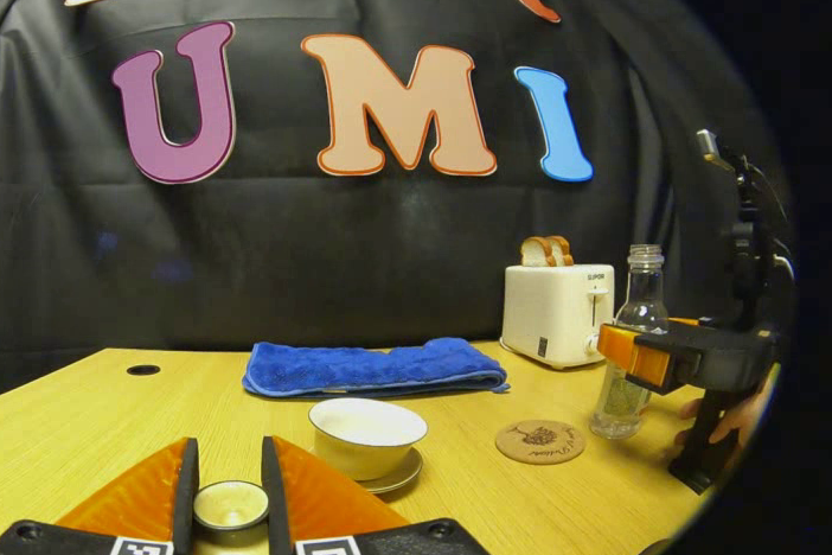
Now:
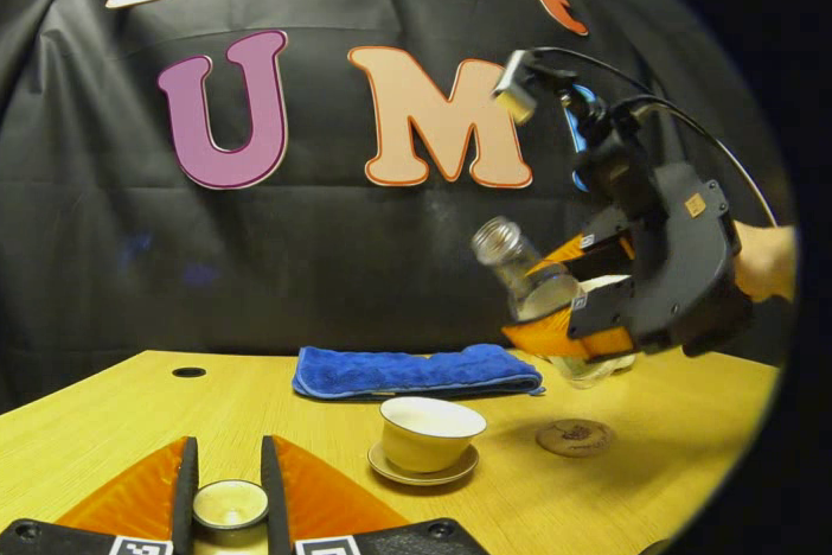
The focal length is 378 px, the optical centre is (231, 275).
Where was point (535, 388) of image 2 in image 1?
[498, 385]
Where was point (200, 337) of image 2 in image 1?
[158, 333]
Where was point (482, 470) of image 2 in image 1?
[427, 478]
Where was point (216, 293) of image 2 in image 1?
[170, 289]
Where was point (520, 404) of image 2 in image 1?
[482, 403]
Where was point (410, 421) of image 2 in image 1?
[340, 426]
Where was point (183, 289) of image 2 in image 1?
[138, 286]
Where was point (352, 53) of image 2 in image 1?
[306, 42]
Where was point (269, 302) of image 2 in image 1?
[224, 298]
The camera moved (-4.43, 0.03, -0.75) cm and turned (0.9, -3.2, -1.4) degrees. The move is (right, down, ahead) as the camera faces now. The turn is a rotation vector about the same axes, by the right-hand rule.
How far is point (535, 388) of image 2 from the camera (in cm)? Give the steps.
Match in image 1: (498, 385)
Lens distortion: too large to triangulate
Depth ≈ 34.7 cm
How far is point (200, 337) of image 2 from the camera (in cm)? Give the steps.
Match in image 1: (158, 333)
Lens distortion: too large to triangulate
Depth ≈ 70.2 cm
